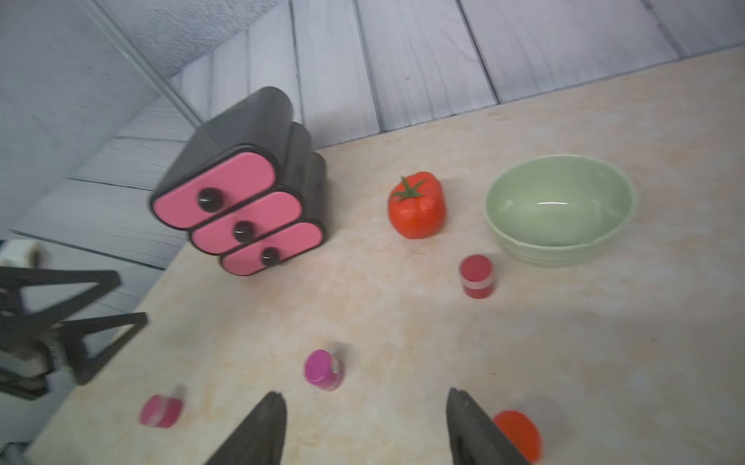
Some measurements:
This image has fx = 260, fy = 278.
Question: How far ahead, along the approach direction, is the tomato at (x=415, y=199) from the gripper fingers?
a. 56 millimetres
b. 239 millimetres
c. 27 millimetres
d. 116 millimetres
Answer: b

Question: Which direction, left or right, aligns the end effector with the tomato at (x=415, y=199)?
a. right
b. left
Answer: a

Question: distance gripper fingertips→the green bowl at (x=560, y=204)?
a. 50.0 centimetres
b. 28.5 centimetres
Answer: b

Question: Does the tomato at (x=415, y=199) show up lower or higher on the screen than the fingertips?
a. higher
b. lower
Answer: a

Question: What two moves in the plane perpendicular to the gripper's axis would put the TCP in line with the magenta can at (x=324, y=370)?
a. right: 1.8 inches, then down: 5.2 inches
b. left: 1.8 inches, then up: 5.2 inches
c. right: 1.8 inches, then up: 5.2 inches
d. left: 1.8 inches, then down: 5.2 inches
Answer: d

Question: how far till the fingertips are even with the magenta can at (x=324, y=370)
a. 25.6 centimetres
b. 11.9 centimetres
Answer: b

